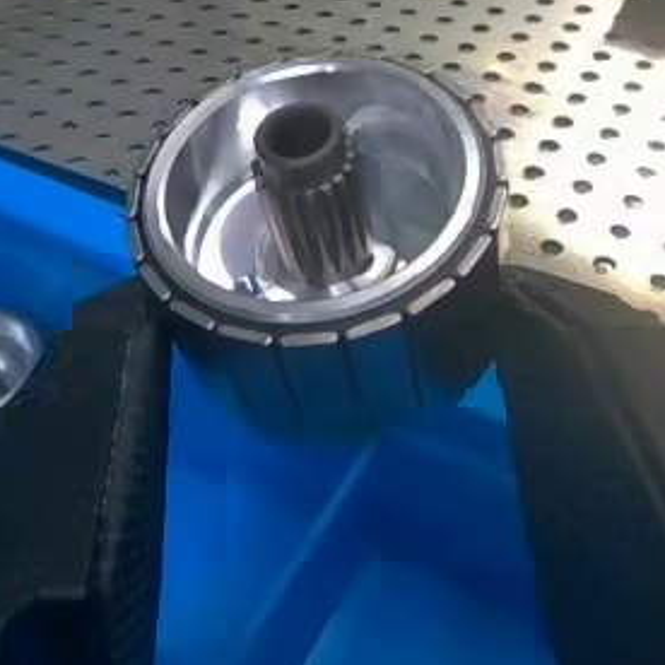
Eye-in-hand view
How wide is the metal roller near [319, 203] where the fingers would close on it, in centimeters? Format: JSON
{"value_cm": 3.6}

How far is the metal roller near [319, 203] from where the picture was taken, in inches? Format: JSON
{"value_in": 3.5}

